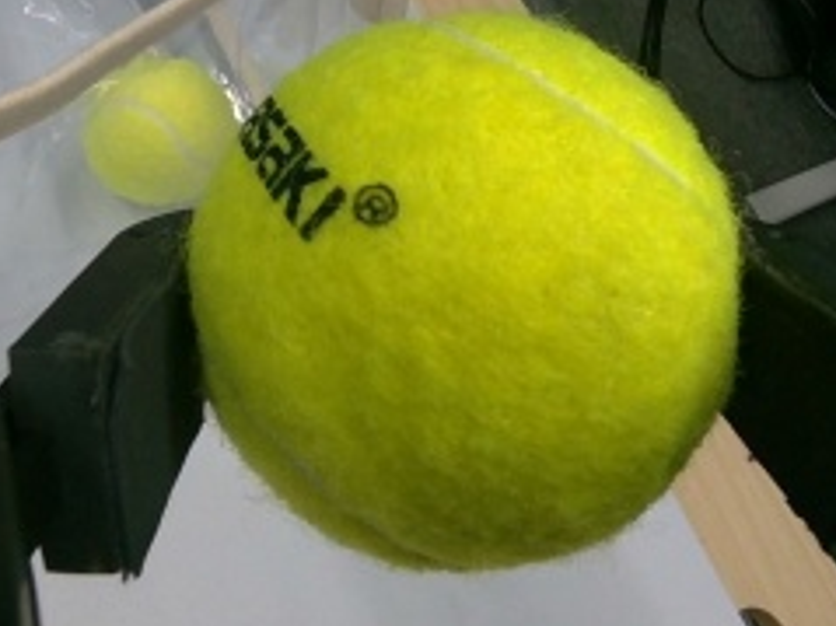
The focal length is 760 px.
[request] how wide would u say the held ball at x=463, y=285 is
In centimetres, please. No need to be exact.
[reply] approx. 6 centimeters
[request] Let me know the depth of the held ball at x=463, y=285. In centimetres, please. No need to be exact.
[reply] approx. 7 centimeters
